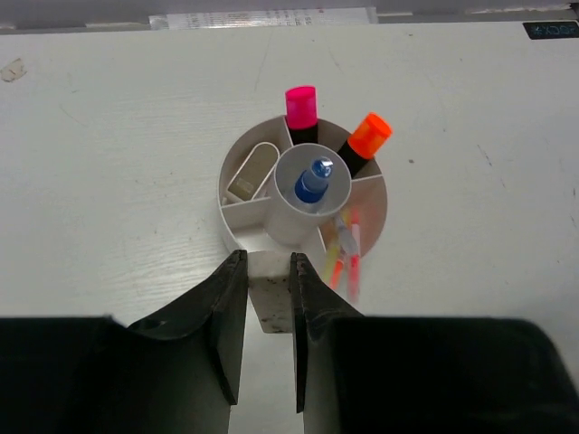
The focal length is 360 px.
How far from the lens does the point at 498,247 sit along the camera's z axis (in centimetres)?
42.4

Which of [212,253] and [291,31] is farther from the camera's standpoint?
[291,31]

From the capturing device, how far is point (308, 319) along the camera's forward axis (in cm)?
8.0

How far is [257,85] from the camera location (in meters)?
0.437

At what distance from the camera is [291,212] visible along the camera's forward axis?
272 mm

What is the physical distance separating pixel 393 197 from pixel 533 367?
0.407 m

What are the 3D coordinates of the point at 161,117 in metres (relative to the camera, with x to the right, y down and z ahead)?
(-0.138, -0.118, 0.403)

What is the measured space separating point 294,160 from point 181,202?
0.492 feet

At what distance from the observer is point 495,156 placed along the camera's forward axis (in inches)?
18.31

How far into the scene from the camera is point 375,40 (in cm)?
49.3

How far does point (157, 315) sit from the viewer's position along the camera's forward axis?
8.3cm

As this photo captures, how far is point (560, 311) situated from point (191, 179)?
45.1 centimetres

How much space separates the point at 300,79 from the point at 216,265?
0.259 m

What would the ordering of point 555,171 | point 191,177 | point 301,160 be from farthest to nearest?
point 555,171 → point 191,177 → point 301,160

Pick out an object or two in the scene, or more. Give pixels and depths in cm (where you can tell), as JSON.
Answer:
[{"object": "pink-capped highlighter", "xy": [301, 108], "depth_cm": 29.7}, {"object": "pale eraser", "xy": [270, 306], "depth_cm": 16.0}, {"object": "tub", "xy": [237, 237]}, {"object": "orange-capped highlighter", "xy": [369, 137], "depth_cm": 29.8}, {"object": "blue-capped bottle", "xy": [311, 181], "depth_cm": 24.4}]

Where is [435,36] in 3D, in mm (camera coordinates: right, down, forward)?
(224, -269, 515)

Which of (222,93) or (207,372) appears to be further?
(222,93)

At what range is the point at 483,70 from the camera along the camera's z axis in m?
0.510
